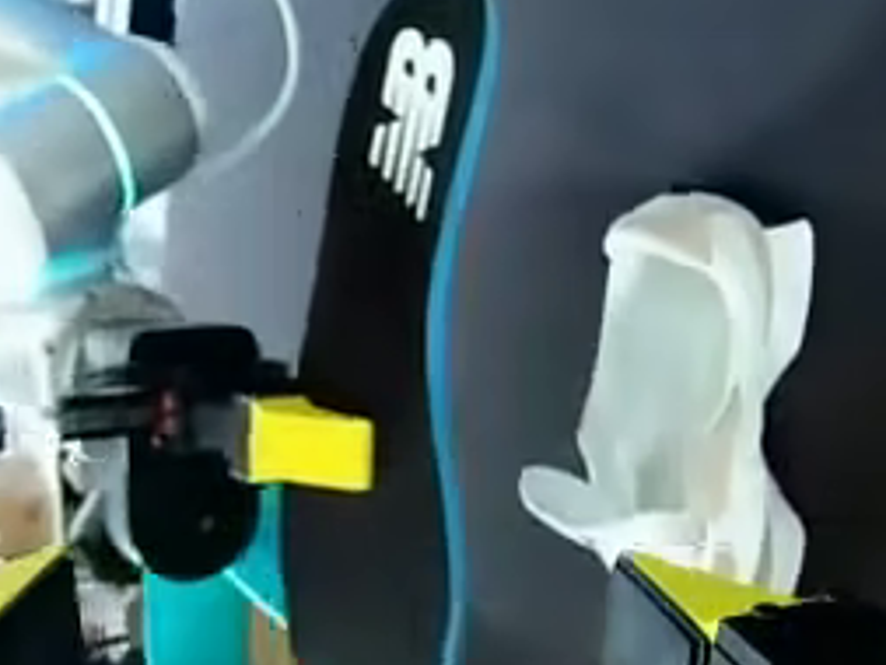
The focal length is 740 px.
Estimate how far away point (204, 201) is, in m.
0.97
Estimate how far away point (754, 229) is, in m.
0.33
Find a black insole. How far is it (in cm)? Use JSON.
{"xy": [372, 579], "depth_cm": 20.8}
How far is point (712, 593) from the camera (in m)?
0.08
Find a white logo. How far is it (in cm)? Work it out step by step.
Pixel: (418, 71)
Endpoints: (396, 192), (426, 41)
Size in pixels = √((426 - 396)² + (192 - 41)²) = 154 px
Physical size ≈ 4.2 cm
Distance from the camera = focal length × physical size / size in pixels = 740 × 4.2 / 154 = 20.2 cm
